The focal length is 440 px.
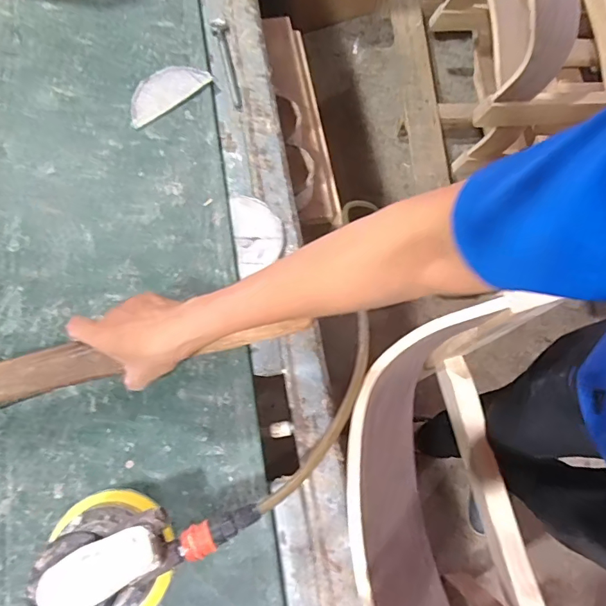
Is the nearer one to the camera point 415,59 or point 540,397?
point 540,397

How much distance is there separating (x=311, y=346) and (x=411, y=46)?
116.2 cm

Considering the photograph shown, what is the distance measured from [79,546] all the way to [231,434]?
15.8cm

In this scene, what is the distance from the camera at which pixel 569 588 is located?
103.0cm

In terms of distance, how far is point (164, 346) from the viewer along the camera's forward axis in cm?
37.4

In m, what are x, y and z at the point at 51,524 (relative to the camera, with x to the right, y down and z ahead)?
(-0.242, 0.213, 0.427)

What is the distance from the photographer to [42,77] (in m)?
0.571

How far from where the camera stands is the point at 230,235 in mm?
518

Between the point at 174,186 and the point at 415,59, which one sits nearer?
the point at 174,186

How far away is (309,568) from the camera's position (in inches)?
16.92

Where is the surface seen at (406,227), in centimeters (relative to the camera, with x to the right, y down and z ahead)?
(6.9, -5.1, 29.9)

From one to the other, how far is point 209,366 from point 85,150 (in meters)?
0.311

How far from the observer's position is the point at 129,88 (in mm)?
575

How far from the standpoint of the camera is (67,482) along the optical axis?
441 mm

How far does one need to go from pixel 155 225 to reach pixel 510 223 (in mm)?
407

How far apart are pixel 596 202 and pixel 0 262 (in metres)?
0.562

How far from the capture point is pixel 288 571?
0.426m

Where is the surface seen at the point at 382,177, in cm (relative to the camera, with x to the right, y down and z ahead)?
(23.4, -37.0, 131.0)

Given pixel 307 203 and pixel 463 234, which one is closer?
pixel 463 234

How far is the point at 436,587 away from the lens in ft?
1.667

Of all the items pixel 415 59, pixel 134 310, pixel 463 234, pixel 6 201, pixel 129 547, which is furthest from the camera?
pixel 415 59

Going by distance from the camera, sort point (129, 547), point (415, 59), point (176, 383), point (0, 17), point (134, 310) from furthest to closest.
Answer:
1. point (415, 59)
2. point (0, 17)
3. point (176, 383)
4. point (134, 310)
5. point (129, 547)

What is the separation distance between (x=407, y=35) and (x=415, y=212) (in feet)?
4.088
